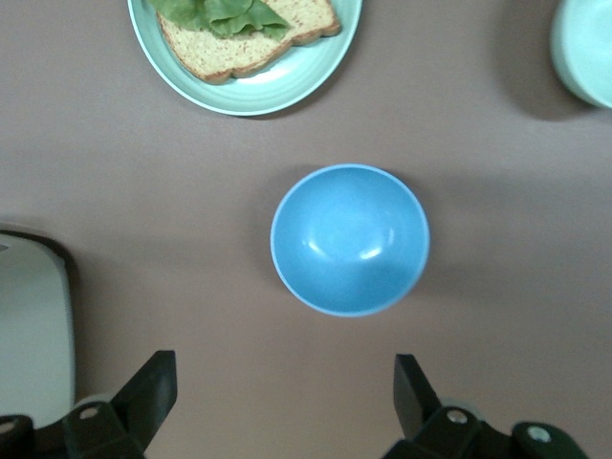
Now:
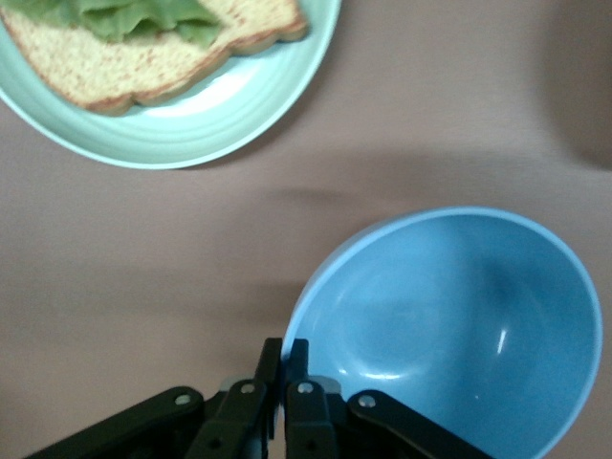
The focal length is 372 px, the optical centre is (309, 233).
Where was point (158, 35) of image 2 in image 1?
[250, 33]
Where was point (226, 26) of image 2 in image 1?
[291, 27]
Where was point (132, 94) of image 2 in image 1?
[233, 69]
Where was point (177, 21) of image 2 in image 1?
[263, 25]
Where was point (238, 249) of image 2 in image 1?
[291, 173]
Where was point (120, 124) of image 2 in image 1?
[221, 90]
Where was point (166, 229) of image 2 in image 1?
[245, 159]
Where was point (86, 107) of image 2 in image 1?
[205, 77]
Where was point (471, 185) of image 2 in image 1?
[448, 131]
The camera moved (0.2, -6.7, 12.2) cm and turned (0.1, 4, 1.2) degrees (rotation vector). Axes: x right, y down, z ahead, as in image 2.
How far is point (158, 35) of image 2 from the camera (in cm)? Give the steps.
In image 1: (250, 33)
Lens distortion: small
Without the rotation = (250, 33) rotated by (-0.1, -4, -1.2) degrees = (219, 33)
Shift in x = 219 - 158 = 61 px
Pixels from centre = 219 - 309 = -90 px
Depth = (focal length × move right - pixels from centre × move ahead) / shift = (372 × 0.2 - (-90) × 12.2) / 61 = (74.4 - (-1098)) / 61 = 1172.4 / 61 = 19.2 cm
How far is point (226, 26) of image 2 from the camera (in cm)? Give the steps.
In image 1: (291, 27)
Lens distortion: small
Without the rotation = (291, 27) rotated by (-0.1, -4, -1.2) degrees = (261, 27)
Shift in x = 261 - 226 = 35 px
Pixels from centre = 261 - 309 = -48 px
Depth = (focal length × move right - pixels from centre × move ahead) / shift = (372 × 0.2 - (-48) × 12.2) / 35 = (74.4 - (-585.6)) / 35 = 660 / 35 = 18.9 cm
